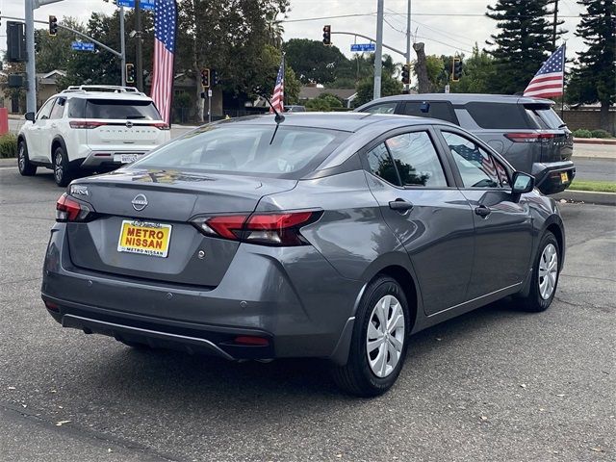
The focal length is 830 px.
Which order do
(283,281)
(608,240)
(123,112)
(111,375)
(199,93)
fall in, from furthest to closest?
(199,93), (123,112), (608,240), (111,375), (283,281)

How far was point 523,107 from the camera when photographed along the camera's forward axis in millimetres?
12422

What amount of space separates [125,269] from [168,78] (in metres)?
14.3

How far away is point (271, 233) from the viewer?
4.09m

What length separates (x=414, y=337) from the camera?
19.8 feet

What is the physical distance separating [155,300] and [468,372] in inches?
83.7

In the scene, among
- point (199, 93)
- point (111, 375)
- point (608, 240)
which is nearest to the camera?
point (111, 375)

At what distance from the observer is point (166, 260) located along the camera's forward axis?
4219 mm

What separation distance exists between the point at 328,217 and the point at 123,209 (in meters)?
1.08

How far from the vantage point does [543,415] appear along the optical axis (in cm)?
450

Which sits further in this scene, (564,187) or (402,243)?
(564,187)

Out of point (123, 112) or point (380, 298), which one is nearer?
point (380, 298)

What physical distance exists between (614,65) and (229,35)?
92.1 ft

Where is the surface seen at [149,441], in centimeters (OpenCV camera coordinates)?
(-77, 102, 403)

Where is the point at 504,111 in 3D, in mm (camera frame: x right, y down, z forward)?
(2934, -1786, 12414)

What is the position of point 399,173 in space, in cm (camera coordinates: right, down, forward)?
(57, -35, 513)

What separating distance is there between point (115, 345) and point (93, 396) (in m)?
1.00

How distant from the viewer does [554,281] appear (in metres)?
7.04

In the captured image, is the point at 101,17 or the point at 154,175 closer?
the point at 154,175

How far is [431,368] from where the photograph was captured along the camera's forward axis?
17.4 feet

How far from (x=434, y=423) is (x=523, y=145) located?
336 inches

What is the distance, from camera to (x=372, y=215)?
4.64 meters

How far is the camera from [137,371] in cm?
512
